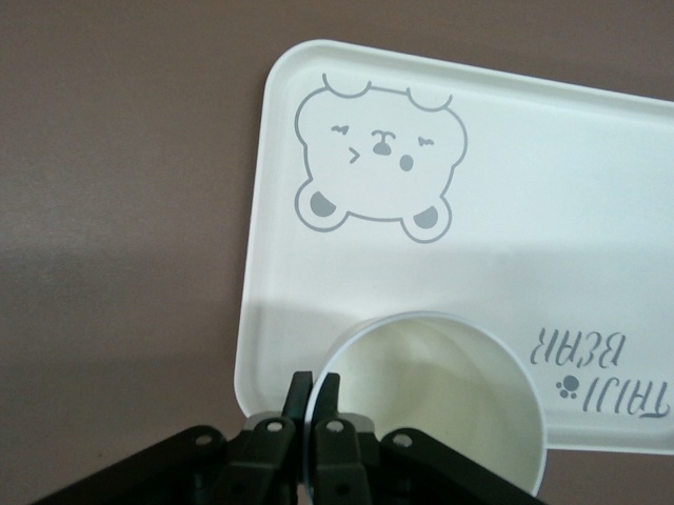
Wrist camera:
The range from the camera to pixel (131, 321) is 23 cm.
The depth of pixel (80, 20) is 22 cm.
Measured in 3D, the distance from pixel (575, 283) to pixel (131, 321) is 27 cm.
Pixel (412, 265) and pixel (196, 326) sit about 13 cm from each other.
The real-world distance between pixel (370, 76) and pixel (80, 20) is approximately 16 cm.
